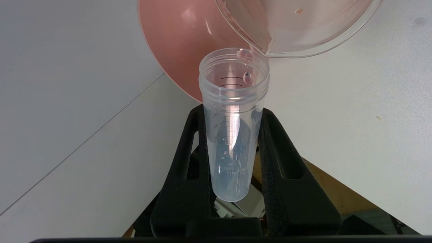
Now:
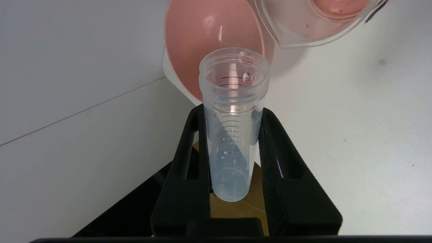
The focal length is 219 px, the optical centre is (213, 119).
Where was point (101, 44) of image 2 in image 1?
[88, 68]
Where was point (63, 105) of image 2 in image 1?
[77, 134]
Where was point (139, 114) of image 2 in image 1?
[155, 114]
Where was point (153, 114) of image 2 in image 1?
[169, 109]
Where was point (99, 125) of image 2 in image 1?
[118, 138]
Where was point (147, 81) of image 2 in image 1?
[151, 82]
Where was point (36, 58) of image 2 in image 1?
[31, 106]
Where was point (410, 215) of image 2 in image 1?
out of view
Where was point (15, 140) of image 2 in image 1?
[47, 176]
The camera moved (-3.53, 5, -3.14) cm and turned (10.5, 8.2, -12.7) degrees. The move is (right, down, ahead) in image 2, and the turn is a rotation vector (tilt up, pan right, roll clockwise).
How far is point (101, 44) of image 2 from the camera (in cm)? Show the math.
Same point in image 1: (88, 68)
Lens distortion: small
Without the rotation = (88, 68) rotated by (-10.5, -8.2, 12.7) degrees = (60, 75)
Parallax in x = 60 - 101 = -41 px
Pixels from centre = 60 - 213 = -153 px
Depth = (focal length × move right - pixels from centre × move ahead) / parallax = (219 × (-3.53) - (-153) × (-3.14)) / (-41) = (-773.07 - 480.42) / (-41) = -1253.49 / (-41) = 30.6 cm
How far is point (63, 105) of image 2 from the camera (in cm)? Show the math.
Same point in image 1: (77, 134)
Lens distortion: small
Without the rotation = (77, 134) rotated by (-10.5, -8.2, 12.7) degrees = (21, 140)
Parallax in x = 21 - 63 = -42 px
Pixels from centre = 21 - 213 = -192 px
Depth = (focal length × move right - pixels from centre × move ahead) / parallax = (219 × (-3.53) - (-192) × (-3.14)) / (-42) = (-773.07 - 602.88) / (-42) = -1375.95 / (-42) = 32.8 cm
